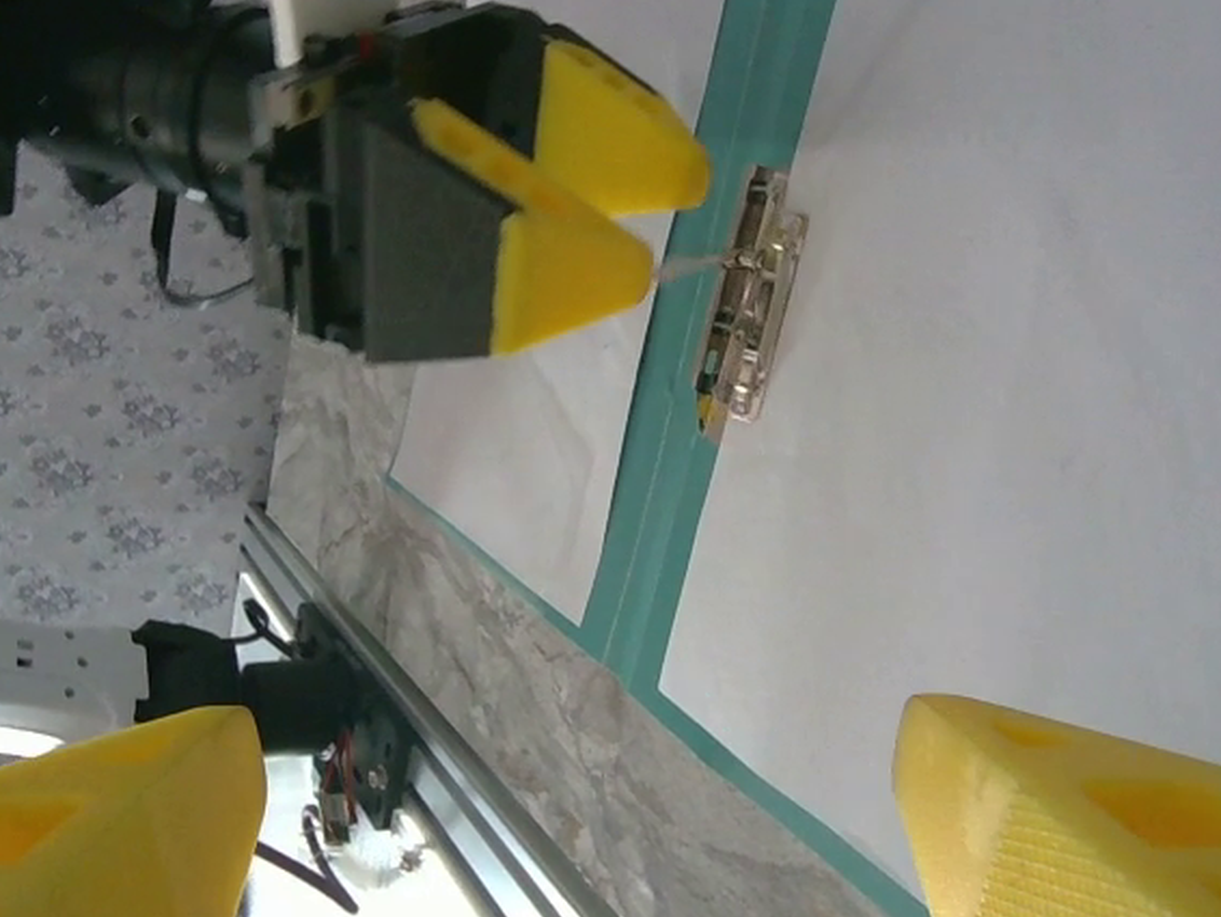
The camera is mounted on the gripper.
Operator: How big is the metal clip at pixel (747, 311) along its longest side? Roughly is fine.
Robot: It comes to about 0.10m.
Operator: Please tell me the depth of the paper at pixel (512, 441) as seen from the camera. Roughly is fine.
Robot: The depth is 0.42m.
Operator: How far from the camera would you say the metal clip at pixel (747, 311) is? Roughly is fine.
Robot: 0.29m or so.
